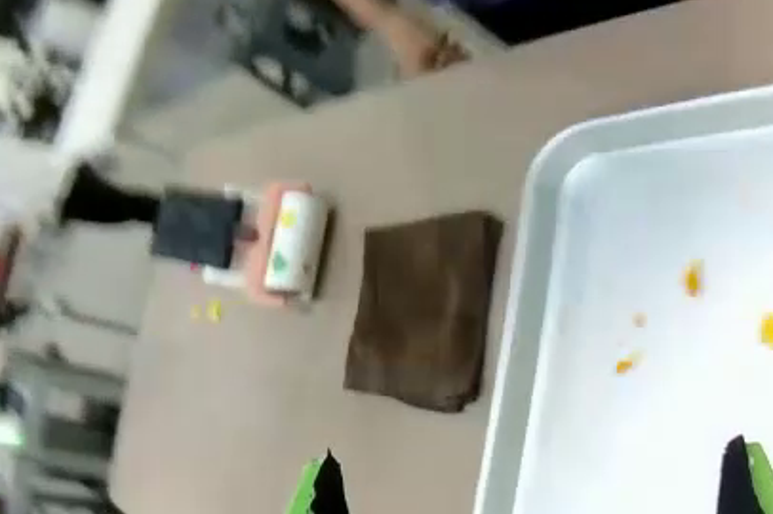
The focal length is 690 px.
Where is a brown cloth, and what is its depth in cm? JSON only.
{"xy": [427, 271], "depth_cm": 58.6}
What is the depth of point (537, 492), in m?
0.457
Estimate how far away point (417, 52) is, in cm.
78.4
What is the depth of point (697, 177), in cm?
42.8
